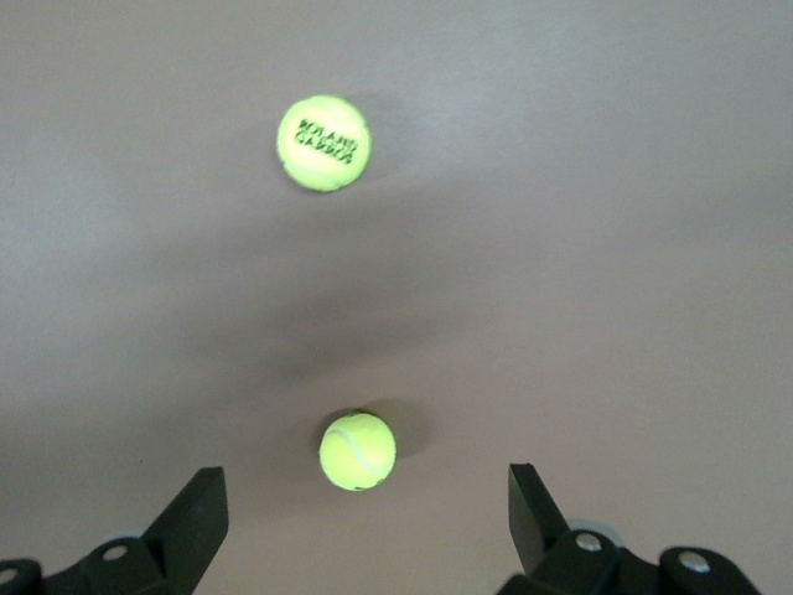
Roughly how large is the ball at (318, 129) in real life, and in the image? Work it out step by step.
True size ≈ 6.6 cm
Edges: (308, 98), (338, 187)
Size in the image = √((338 - 308)² + (187 - 98)²) = 94 px
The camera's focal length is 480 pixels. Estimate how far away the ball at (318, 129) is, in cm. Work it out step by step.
Distance from the camera = focal length · true size / size in the image = 480 · 6.6 / 94 = 33.7 cm
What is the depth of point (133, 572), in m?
0.097
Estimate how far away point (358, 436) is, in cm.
41.5
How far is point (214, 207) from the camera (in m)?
0.402
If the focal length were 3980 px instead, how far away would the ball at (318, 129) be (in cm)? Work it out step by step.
Distance from the camera = focal length · true size / size in the image = 3980 · 6.6 / 94 = 279.4 cm
